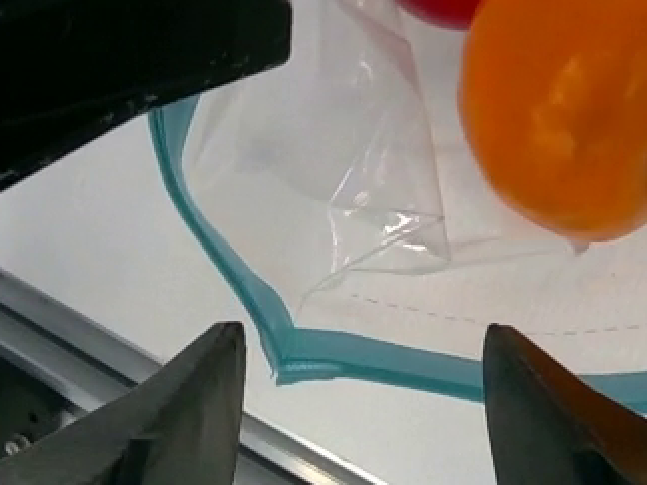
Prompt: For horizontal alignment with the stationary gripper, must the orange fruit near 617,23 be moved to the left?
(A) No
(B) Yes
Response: B

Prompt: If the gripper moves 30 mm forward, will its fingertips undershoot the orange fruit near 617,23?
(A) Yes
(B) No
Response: A

